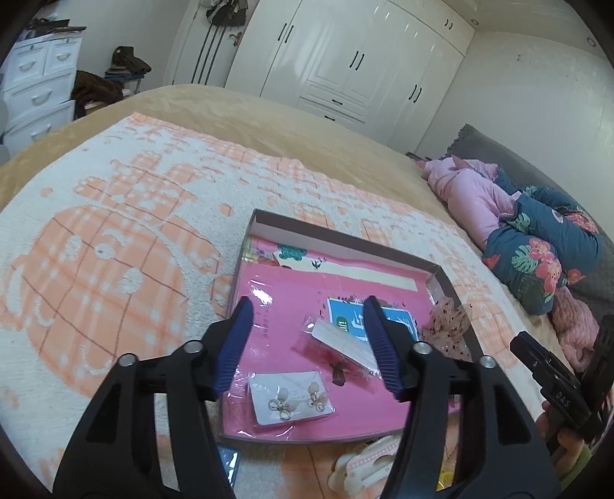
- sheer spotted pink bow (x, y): [449, 326]
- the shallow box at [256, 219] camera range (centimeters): 26.8
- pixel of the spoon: Not visible.
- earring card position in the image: [294, 397]
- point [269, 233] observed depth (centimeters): 28.0
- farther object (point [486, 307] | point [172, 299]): point [486, 307]
